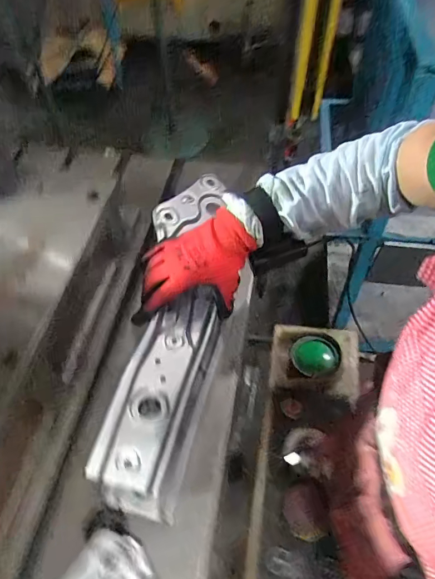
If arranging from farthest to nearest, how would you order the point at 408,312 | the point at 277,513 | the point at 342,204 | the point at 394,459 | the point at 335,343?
the point at 408,312, the point at 335,343, the point at 277,513, the point at 342,204, the point at 394,459

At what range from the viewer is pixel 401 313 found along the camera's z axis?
5.026ft

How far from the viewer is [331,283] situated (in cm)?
169.4

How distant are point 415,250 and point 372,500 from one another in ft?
2.71

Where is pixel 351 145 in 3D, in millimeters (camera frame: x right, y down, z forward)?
(148, -158, 446)

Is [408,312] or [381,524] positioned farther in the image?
[408,312]

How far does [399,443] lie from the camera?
0.895 feet

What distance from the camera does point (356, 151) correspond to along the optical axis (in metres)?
0.44

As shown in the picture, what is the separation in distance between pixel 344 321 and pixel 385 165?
102.6 centimetres

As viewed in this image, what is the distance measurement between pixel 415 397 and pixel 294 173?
0.28m

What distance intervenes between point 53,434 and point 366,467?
35.0 centimetres

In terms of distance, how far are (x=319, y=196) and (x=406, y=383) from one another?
235 millimetres

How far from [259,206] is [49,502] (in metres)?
0.41

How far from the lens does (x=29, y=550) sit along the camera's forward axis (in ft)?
1.40

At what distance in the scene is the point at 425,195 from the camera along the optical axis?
99.9 centimetres

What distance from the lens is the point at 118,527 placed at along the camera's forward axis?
17.67 inches

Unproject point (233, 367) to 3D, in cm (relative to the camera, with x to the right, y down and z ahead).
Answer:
(2.1, 10.1, 52.9)

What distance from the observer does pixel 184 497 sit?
0.45 meters

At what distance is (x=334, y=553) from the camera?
1.680 feet

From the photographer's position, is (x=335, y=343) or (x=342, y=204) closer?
(x=342, y=204)

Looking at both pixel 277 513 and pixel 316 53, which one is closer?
pixel 277 513

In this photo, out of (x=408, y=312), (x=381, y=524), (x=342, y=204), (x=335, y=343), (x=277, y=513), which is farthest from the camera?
(x=408, y=312)

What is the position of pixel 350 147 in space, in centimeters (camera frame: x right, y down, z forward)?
(14.7, -15.7, 44.7)
